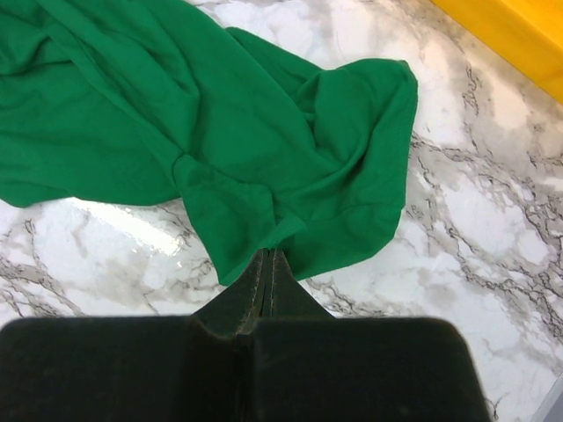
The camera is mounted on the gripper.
> What's the depth of pixel <398, 222> in this frame?
1) 23.7 inches 2) 11.1 inches 3) 50.8 inches
2
> what depth is pixel <497, 62> at
1) 17.6 inches 2) 41.2 inches 3) 11.5 inches 4) 26.9 inches
3
> Find the depth of pixel <493, 331>.
1) 12.2 inches 2) 110.5 inches 3) 52.9 inches 4) 25.4 inches
1
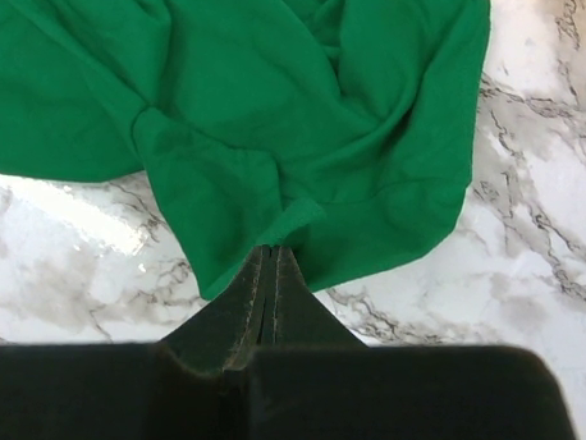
> What's the depth of pixel <543, 202> in this frame?
1) 5.6 inches 2) 25.1 inches 3) 11.8 inches
3
> what depth is pixel <56, 259> at
1) 11.9 inches 2) 23.6 inches
1
> Find the depth of pixel <160, 127>.
1) 10.7 inches 2) 6.9 inches 3) 16.6 inches
1
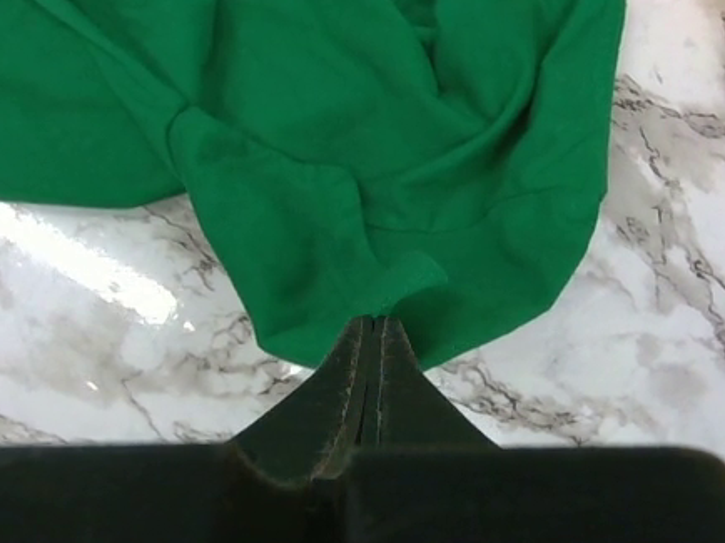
> What's the depth of pixel <263, 311> in this frame?
1) 18.4 inches 2) 45.5 inches 3) 29.0 inches 4) 11.7 inches
4
> what depth is pixel <159, 69> at
1) 11.2 inches 2) 21.8 inches
1
> Find the depth of pixel <450, 391>.
1) 24.5 inches 2) 49.3 inches 3) 12.2 inches 4) 99.0 inches
3
